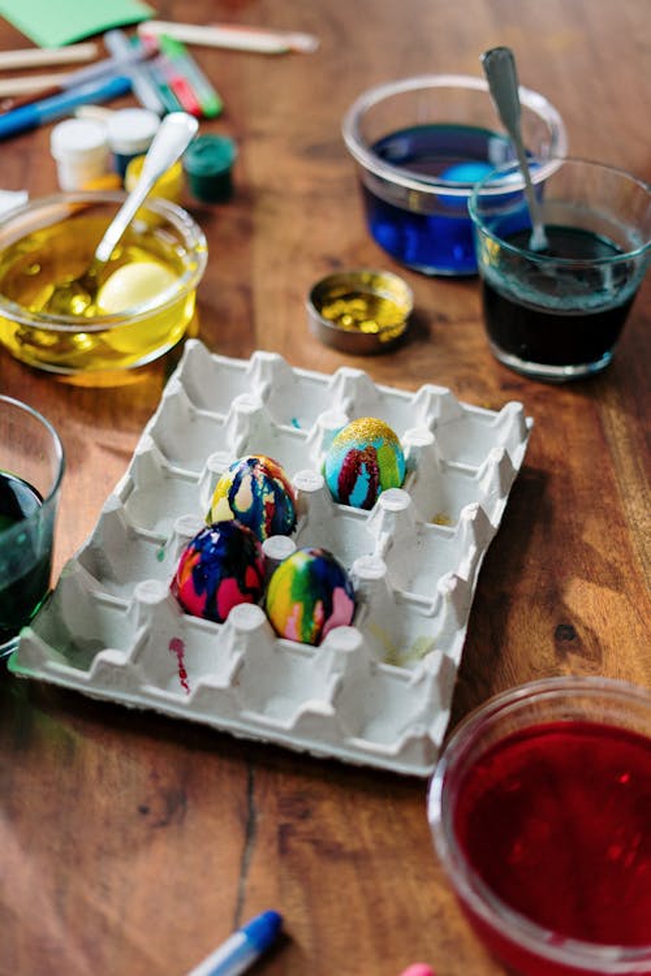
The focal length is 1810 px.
d(the spot at pixel <244, 653>, the glass bowl of blue dye at <436, 163>): 41.9 centimetres
the spot at pixel <244, 653> z distance from camera: 81.4 centimetres
depth of the metal spoon at <509, 117>: 101.7 centimetres
distance from camera to the glass bowl of blue dye at <436, 163>: 111.3 centimetres
